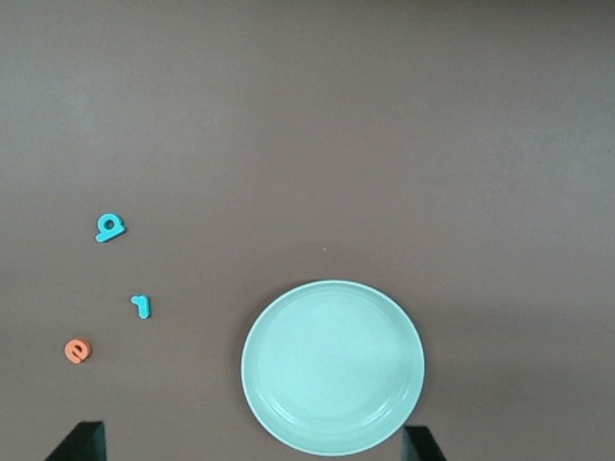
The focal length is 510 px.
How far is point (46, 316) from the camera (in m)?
0.56
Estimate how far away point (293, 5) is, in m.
0.53
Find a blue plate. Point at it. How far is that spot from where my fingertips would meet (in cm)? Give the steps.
Where the fingertips would meet: at (258, 436), depth ≈ 16.4 cm
Blue plate: at (333, 355), depth ≈ 56.5 cm
Ahead = object depth − fingertip depth = 56.5 − 16.4 = 40.1 cm
Right of the fingertips ≈ 5.7 cm
Down from the fingertips ≈ 5.5 cm
Distance = √(ahead² + right² + down²) = √(40.1² + 5.7² + 5.5²) = 40.9 cm
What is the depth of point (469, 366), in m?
0.57
